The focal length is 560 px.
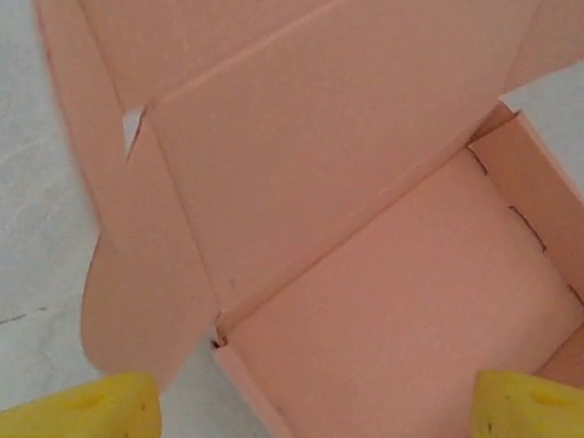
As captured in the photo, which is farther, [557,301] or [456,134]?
[557,301]

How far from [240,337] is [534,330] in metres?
0.134

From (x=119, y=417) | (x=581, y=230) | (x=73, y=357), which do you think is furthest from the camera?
(x=581, y=230)

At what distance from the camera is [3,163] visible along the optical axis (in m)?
0.216

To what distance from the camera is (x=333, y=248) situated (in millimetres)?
235

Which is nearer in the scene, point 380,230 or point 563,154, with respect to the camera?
point 380,230

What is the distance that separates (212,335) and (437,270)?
0.336 feet

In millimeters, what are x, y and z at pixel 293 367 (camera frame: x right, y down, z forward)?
(1, 59, 227)

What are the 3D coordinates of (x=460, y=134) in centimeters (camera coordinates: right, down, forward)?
(7.0, -3.5, 22.9)

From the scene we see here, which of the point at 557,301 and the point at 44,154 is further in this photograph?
the point at 557,301

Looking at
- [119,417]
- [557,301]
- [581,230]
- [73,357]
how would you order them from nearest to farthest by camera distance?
[119,417] → [73,357] → [581,230] → [557,301]

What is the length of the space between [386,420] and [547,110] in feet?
0.564

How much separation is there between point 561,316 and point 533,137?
0.293ft

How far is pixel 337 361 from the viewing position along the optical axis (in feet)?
0.757

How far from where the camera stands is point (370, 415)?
0.755 feet

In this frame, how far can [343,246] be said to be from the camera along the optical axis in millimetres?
239

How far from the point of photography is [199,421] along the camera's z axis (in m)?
0.215

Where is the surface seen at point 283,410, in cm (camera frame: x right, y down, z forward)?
(-0.3, 7.4, 22.2)

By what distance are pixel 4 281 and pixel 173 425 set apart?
81 millimetres

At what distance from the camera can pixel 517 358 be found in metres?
0.249

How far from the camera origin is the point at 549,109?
0.279 metres

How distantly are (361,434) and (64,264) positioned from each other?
13.4 cm

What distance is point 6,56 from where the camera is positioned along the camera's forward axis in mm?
223
